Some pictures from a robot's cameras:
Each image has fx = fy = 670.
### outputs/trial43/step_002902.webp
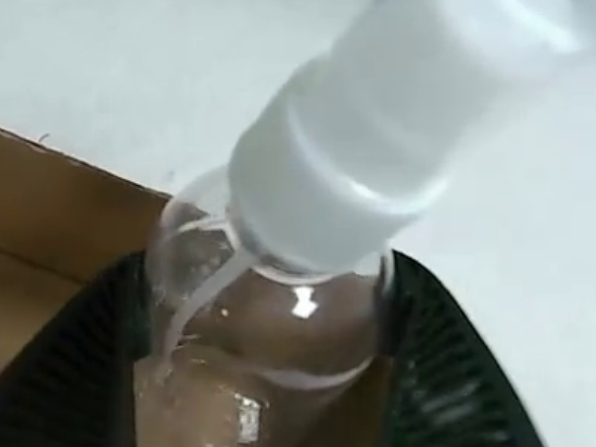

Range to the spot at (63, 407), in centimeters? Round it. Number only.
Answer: 9
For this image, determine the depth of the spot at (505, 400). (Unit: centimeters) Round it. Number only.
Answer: 10
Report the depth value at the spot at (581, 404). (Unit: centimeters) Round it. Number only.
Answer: 18
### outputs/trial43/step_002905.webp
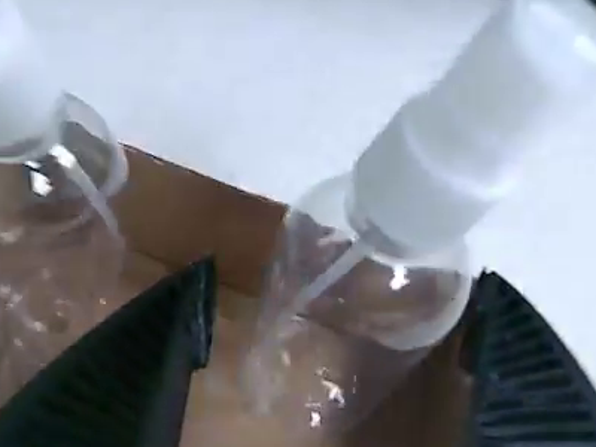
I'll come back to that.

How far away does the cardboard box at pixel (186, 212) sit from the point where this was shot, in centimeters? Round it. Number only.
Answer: 20
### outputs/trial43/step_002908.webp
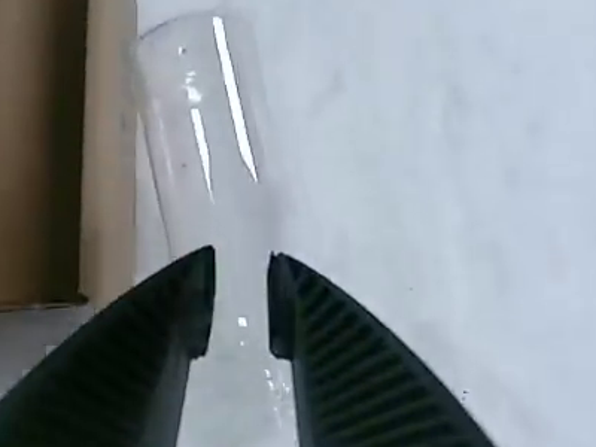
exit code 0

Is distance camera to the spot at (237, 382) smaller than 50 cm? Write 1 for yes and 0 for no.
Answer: 1
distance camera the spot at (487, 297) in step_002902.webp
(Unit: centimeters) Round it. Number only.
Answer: 19
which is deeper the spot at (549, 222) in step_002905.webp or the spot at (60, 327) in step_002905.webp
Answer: spot at (549, 222) in step_002905.webp
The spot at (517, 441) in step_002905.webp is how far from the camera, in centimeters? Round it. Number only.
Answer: 9
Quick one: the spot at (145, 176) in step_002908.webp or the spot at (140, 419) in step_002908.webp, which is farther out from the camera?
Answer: spot at (145, 176) in step_002908.webp
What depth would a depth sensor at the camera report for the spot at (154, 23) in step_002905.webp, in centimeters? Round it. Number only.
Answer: 31
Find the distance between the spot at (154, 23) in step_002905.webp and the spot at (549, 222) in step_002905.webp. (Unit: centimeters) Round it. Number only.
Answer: 20
